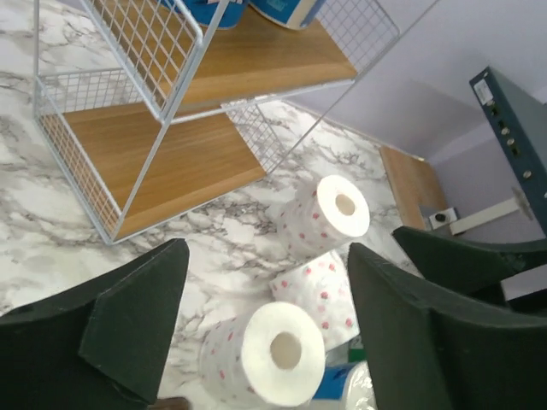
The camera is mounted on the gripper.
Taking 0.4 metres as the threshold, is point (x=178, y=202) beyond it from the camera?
Yep.
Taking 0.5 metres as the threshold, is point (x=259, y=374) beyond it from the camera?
Nope.
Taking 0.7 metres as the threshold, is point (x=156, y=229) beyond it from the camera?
Nope.
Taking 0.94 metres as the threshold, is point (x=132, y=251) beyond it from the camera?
Nope.
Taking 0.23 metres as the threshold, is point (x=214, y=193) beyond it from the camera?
Yep.
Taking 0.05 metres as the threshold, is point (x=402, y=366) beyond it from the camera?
Yep.
